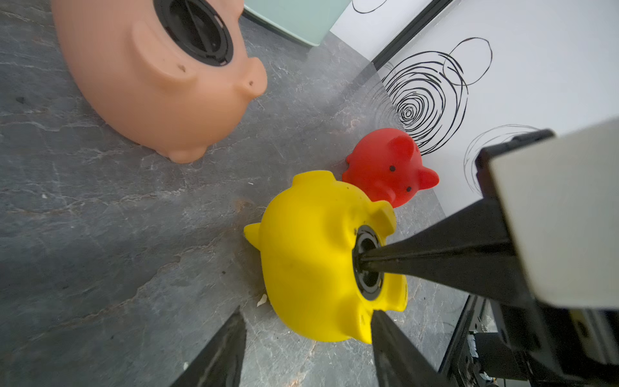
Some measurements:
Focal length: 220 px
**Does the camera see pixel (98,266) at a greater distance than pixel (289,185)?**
Nope

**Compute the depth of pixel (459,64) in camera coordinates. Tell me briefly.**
Pixel (459,64) is at a depth of 63.8 cm.

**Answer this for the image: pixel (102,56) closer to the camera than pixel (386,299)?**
Yep

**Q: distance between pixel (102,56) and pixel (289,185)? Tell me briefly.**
distance from pixel (102,56) to pixel (289,185) is roughly 18.1 cm

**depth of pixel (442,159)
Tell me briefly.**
Relative to the camera, pixel (442,159) sits at a depth of 68.1 cm.

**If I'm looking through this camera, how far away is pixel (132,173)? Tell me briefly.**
Relative to the camera, pixel (132,173) sits at a depth of 15.8 cm.

